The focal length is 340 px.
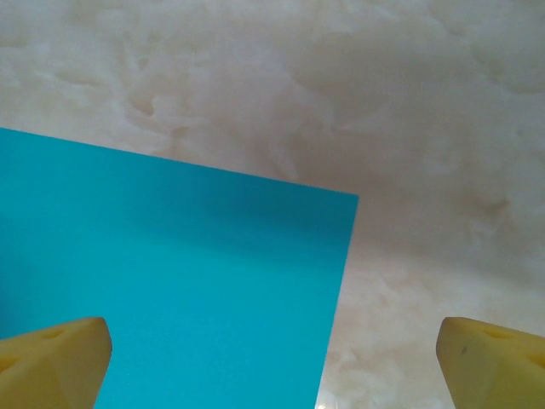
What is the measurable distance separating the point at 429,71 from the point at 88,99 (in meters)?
0.149

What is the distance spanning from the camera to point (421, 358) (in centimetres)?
13.9

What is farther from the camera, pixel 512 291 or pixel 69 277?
pixel 69 277

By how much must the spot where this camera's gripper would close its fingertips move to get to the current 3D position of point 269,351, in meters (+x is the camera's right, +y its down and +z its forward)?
(-0.002, 0.027, 0.052)

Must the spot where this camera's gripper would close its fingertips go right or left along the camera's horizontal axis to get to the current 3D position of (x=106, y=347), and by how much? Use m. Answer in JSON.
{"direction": "left", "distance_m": 0.047}

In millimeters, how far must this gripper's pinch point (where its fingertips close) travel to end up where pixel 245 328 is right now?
57

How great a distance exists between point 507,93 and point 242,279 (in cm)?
13.2

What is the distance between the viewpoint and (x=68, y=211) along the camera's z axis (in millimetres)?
154

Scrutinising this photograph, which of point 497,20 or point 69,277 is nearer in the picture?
point 497,20

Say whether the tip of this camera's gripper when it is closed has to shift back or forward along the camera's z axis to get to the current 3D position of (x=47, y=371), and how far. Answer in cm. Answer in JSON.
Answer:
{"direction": "back", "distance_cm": 2.4}

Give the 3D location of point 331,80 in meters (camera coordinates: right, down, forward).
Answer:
(0.025, -0.053, 0.139)

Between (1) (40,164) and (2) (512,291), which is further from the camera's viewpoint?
(1) (40,164)

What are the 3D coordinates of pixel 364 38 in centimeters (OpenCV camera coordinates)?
(3.8, -7.0, 13.7)

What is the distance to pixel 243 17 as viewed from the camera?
14.3 centimetres

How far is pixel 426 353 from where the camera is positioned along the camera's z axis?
0.455 feet

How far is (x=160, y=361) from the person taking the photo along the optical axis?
0.151m

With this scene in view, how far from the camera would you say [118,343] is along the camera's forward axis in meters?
0.153

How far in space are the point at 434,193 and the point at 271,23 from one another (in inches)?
3.89

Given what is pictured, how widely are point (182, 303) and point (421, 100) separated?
0.438 ft

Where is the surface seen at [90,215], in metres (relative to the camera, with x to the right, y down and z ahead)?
(-0.084, 0.003, 0.153)

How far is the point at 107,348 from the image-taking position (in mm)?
93

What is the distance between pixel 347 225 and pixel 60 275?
5.25 inches

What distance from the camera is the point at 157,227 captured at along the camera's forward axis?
0.150 metres

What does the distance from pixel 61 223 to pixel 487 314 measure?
0.625 feet

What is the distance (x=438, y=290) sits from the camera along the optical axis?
0.451 feet
